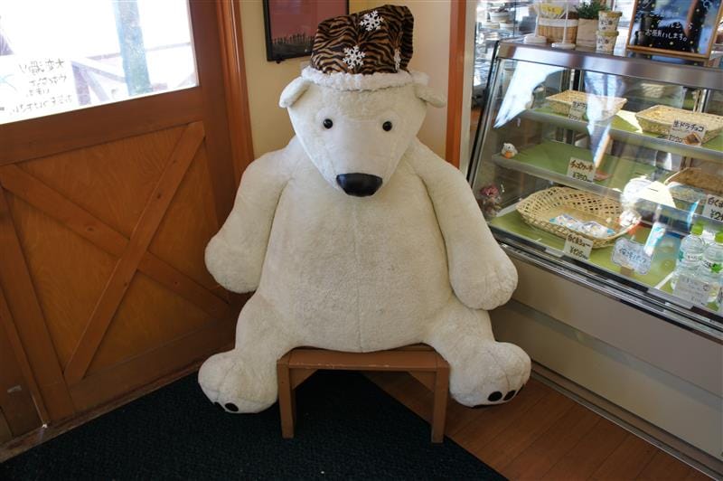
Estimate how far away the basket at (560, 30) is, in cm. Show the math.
Opposite edges: (536, 29), (577, 31)
Actual size: about 15.6 cm
Apparent size = sqrt((577 - 536)^2 + (31 - 29)^2) = 41 px
Focal length: about 540 px
Depth = focal length * actual size / apparent size = 540 * 15.6 / 41 = 205.5 cm
